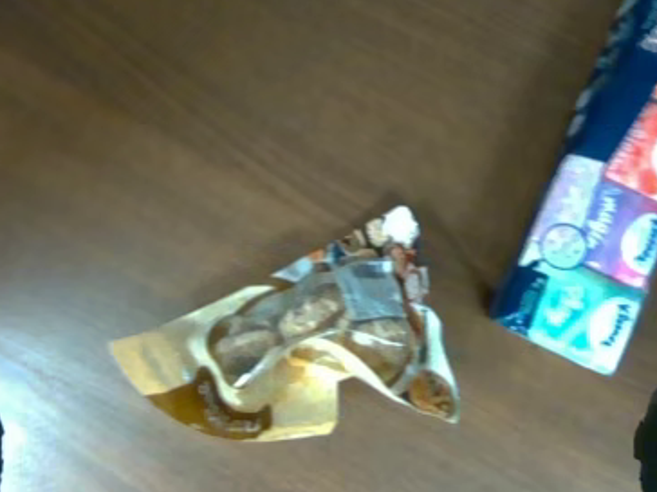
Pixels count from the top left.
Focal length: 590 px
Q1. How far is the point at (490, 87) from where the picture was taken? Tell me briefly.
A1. Relative to the camera, the point at (490, 87) sits at a depth of 40.1 centimeters.

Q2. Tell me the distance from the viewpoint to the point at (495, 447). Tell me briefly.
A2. Looking through the camera, the point at (495, 447) is about 39.6 centimeters away.

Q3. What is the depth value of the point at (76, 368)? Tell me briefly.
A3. From the lens, the point at (76, 368) is about 42.8 centimeters away.

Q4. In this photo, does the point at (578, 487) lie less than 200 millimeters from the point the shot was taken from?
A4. No.

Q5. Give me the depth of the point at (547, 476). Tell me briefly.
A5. Relative to the camera, the point at (547, 476) sits at a depth of 39.1 centimeters.

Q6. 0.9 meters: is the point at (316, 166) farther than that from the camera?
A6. No.

